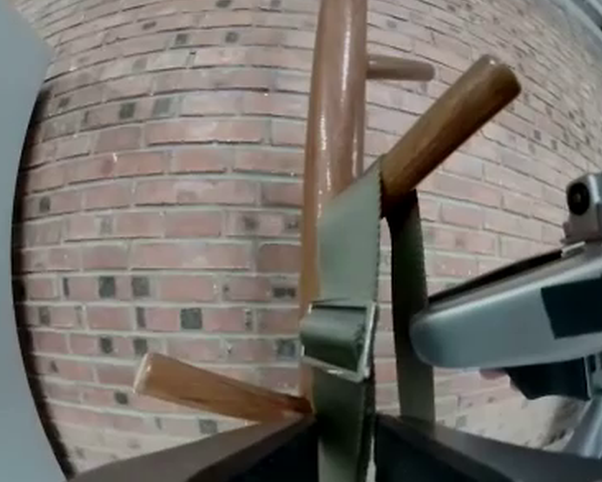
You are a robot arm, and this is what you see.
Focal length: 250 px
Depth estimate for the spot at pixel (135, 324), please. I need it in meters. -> 0.437
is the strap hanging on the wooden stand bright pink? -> no, it's greyish green
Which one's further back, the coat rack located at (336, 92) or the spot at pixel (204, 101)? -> spot at pixel (204, 101)
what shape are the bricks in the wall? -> mostly rectangular
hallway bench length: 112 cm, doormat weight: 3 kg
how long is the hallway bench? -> the hallway bench is 112 cm long.
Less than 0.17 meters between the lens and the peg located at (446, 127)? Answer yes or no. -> yes
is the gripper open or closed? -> it looks mostly closed, with its fingers around the strap.
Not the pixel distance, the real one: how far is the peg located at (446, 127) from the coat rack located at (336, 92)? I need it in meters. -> 0.067
